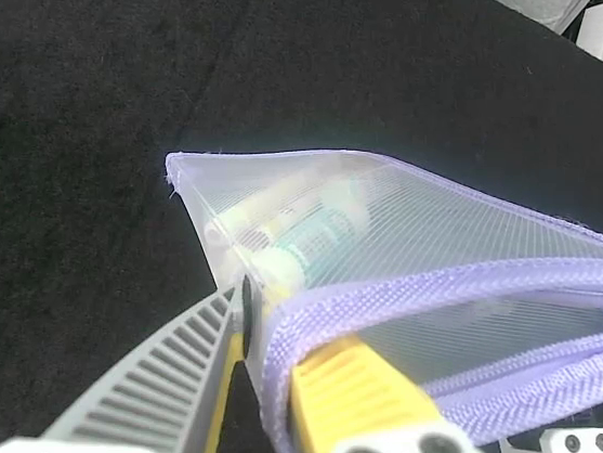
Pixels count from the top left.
In this picture, how far from the camera is the spot at pixel (65, 94)? Around 26.1 cm.
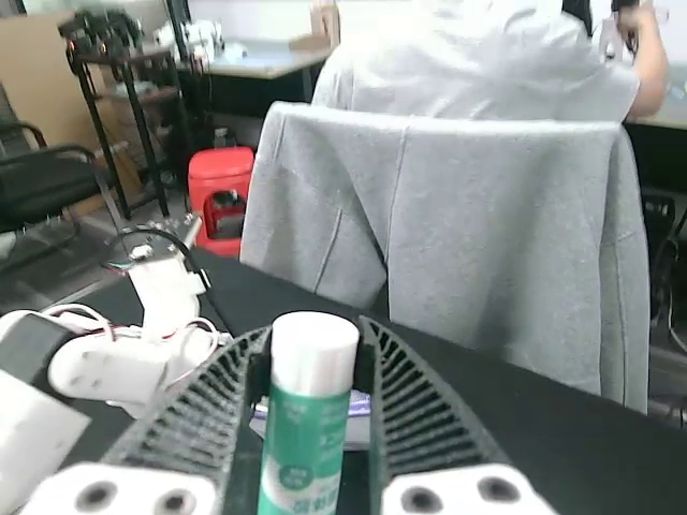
In this picture, how far from the camera is the cylindrical glue stick at pixel (304, 417)? Around 12.0 cm.
